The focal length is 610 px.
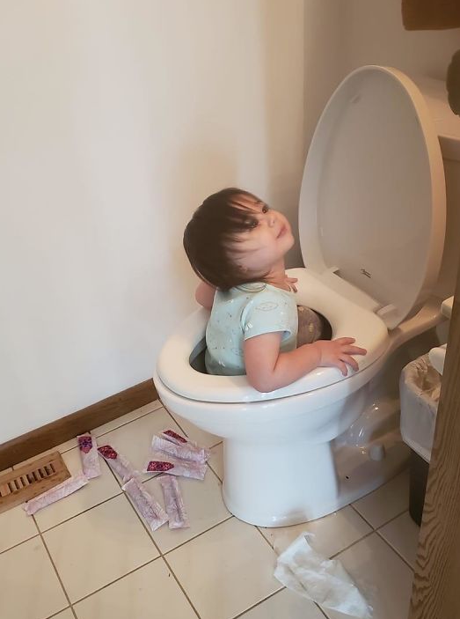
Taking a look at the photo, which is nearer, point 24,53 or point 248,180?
point 24,53

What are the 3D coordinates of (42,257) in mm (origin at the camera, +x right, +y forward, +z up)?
(-405, 1328, 112)

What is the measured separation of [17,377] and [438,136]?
1042 millimetres

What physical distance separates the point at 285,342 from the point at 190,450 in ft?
1.71

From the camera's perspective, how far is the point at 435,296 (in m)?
1.19

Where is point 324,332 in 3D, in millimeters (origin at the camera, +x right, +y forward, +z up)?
(191, 1233, -46)

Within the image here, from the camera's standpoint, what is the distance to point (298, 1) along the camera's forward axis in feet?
4.40

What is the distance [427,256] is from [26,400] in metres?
0.99

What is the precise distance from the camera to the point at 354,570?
120 centimetres

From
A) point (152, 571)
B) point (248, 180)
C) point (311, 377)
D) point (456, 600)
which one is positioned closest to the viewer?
point (456, 600)

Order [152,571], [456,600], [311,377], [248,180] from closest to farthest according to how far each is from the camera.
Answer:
[456,600] < [311,377] < [152,571] < [248,180]

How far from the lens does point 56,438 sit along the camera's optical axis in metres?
1.56

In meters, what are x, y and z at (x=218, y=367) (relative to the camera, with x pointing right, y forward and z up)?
(-0.02, 1.17, -0.11)

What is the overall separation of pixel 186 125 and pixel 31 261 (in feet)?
1.47

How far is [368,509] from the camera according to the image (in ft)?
4.33

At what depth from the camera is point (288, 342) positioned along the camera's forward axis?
1119 mm

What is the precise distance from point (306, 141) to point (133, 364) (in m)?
0.72

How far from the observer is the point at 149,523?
4.40 feet

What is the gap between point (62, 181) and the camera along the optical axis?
4.18ft

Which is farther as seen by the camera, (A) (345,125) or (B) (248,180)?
(B) (248,180)

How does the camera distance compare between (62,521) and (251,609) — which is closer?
(251,609)

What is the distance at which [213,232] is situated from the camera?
103 centimetres

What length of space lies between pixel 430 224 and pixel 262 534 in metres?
0.73
